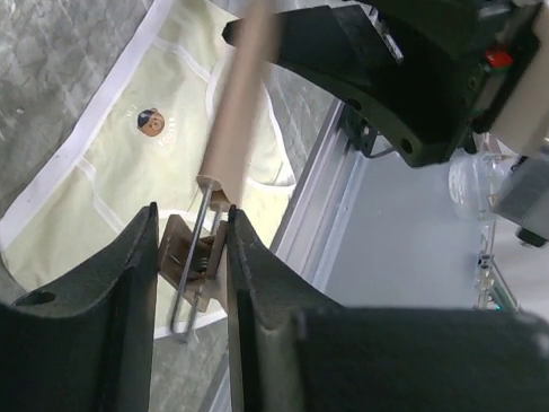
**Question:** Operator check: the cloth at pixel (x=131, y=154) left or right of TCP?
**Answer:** The cloth at pixel (x=131, y=154)? left.

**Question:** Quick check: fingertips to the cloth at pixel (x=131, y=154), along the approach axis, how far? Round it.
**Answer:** About 14 centimeters, forward only.

